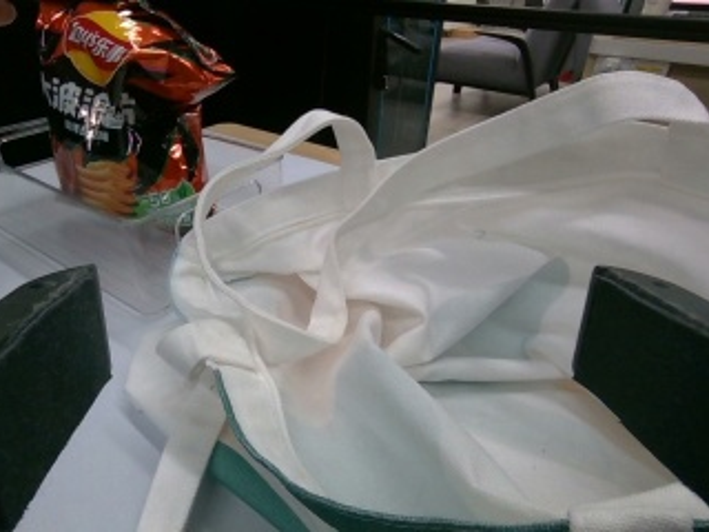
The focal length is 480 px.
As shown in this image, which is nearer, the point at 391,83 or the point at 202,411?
the point at 202,411

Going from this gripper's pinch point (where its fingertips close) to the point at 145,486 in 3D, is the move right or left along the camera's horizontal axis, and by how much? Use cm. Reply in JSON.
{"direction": "left", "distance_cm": 10.0}

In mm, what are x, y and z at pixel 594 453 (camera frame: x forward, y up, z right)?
(259, -97, 123)

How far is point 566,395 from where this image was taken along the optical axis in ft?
0.952

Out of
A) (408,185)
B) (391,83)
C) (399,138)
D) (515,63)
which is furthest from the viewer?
(515,63)

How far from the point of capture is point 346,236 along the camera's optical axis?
29.0cm

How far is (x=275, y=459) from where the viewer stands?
16.2cm

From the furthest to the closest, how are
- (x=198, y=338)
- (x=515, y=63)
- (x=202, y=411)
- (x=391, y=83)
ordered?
(x=515, y=63)
(x=391, y=83)
(x=202, y=411)
(x=198, y=338)

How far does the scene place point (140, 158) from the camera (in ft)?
1.142

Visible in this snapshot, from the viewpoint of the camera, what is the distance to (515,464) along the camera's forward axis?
0.814 feet

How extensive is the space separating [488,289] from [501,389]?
0.059 metres

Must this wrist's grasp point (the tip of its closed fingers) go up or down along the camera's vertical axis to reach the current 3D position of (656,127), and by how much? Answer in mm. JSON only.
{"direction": "up", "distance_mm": 68}

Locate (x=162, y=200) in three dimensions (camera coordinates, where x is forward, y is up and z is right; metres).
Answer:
(0.369, 0.052, -0.152)

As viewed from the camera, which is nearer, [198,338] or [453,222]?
[198,338]

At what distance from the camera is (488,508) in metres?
0.151

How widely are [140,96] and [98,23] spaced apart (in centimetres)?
5.5

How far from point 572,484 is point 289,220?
21.0 centimetres

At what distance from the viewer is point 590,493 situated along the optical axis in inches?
9.43

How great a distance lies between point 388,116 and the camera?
1821 millimetres

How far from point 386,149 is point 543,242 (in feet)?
5.644

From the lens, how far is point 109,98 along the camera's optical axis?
324 millimetres

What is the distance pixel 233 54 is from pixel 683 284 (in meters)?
1.538

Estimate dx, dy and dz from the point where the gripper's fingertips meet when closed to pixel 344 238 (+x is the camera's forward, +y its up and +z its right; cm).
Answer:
(17.7, 2.3, -0.6)

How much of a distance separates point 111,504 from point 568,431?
23.5cm

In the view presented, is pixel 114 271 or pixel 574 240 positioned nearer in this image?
pixel 574 240

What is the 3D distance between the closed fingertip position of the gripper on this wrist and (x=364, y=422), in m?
0.116

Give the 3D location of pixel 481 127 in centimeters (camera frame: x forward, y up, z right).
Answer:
(25.0, 7.0, 6.4)
